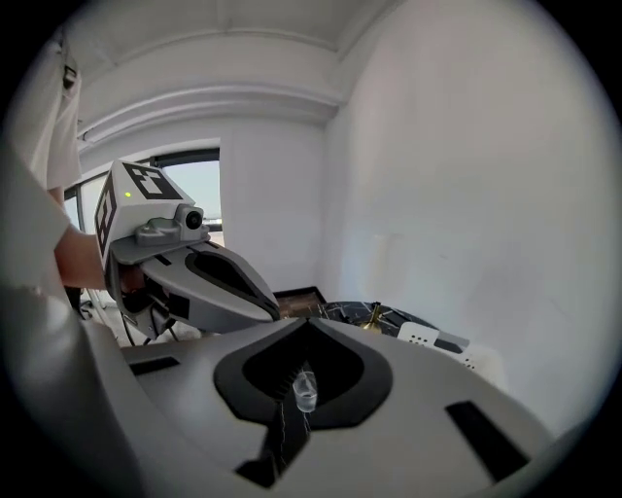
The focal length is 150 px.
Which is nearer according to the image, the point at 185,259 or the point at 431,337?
the point at 185,259

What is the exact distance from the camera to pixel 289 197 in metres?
1.493

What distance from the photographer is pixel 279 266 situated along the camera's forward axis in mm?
1732

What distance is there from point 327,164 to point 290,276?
53.45 inches

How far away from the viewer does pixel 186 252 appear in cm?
10.4

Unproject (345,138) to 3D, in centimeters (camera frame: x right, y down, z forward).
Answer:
(27.0, -88.4, 101.5)

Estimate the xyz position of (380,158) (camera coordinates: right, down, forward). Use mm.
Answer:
(394, -518, 727)

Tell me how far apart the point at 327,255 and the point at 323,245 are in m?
0.152

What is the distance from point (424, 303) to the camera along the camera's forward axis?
1.783ft

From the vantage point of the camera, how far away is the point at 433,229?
501 millimetres

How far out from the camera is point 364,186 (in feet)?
2.934

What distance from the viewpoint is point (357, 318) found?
58.1 cm

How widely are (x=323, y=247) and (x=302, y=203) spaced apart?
543 mm

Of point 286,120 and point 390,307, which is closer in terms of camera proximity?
point 390,307

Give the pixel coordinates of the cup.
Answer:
[305,391]

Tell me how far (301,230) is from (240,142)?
1.111m

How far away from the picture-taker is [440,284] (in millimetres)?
476
